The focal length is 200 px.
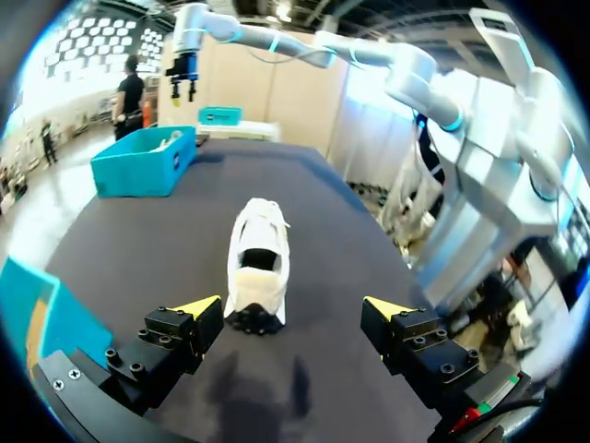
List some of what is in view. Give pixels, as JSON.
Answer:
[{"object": "shoe", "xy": [257, 263]}]

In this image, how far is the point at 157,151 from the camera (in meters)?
0.39

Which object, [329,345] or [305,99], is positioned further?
[305,99]

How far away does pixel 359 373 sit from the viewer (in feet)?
0.74

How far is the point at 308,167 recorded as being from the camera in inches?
33.04

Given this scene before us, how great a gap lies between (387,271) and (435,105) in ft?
1.59

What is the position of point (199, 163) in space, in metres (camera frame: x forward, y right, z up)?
(0.682, -0.373, 0.245)

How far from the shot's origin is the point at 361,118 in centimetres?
199.3

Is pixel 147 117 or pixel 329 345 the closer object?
pixel 329 345

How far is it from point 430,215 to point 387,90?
226.4 centimetres

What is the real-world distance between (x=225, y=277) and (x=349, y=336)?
24.0 cm

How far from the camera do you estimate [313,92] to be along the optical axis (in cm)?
182.4

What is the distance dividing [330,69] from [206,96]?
1499mm

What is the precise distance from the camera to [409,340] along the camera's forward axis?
0.193 feet

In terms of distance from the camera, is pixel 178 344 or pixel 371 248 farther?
pixel 371 248

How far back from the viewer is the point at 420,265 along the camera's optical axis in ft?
2.33

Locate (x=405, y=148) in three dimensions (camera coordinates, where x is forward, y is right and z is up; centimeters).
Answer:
(230.0, 158.9, 110.6)

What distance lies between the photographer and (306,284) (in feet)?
1.16
